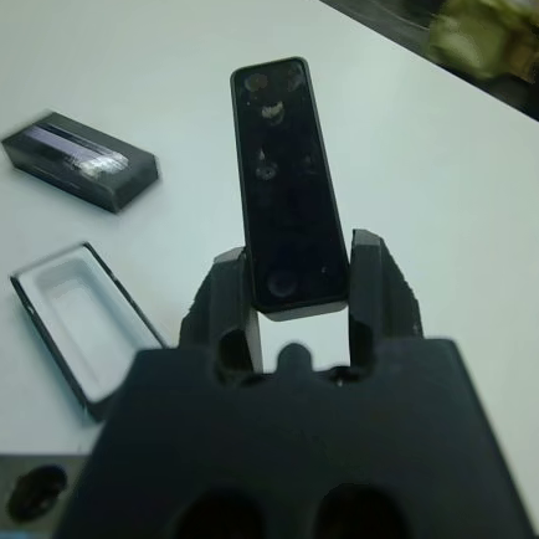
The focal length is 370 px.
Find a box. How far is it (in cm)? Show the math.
Position in the image: (87, 163)
Edge pixels: (16, 132), (144, 188)
Span in the image = √((144 − 16)² + (188 − 132)²) = 140 px
Physical span ≈ 11.3 cm
Distance = focal length × physical span / span in the image = 370 × 11.3 / 140 = 29.9 cm
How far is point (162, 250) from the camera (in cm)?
28.2
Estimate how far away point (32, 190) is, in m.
0.298
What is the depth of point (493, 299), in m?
0.299
